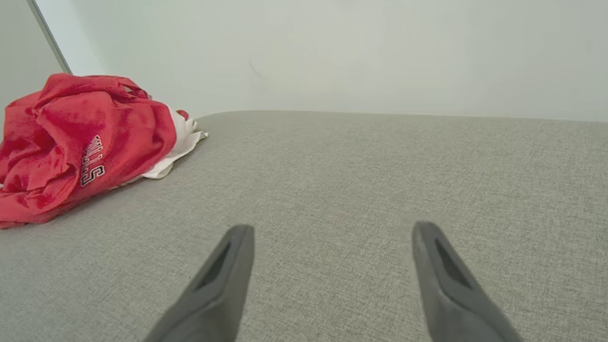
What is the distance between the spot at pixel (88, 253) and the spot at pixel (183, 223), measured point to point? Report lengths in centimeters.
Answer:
I get 8.5 cm.
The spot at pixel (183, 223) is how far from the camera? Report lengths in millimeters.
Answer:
It's about 333 mm away.
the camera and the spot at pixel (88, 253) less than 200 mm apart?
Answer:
nope
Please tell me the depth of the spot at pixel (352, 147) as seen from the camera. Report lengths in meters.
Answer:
The spot at pixel (352, 147) sits about 0.374 m away.
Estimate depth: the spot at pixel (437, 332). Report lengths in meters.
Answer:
Somewhere near 0.081 m.
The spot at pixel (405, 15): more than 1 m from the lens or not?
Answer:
nope
